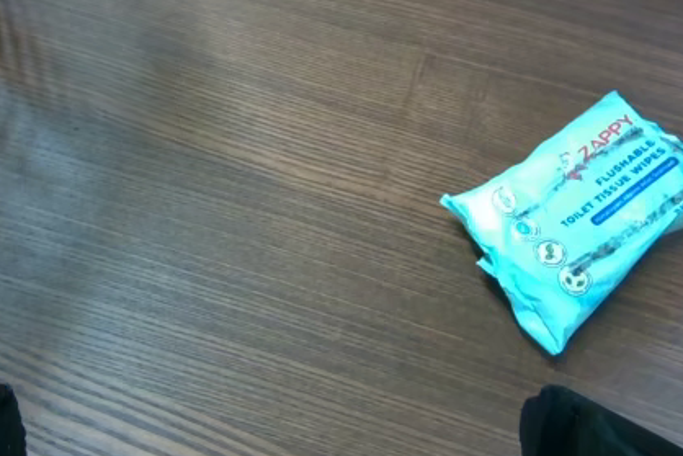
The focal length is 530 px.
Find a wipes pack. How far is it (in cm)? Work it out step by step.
Location: (611, 185)
Edges: (496, 278), (665, 134)
Span in the image = sqrt((665 - 496)^2 + (278 - 134)^2) = 222 px
Physical span: about 10.6 cm
Distance from the camera = focal length * physical span / span in the image = 530 * 10.6 / 222 = 25.3 cm
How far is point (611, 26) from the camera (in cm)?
31.0
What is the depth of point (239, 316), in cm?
25.6
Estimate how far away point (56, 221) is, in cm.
27.0
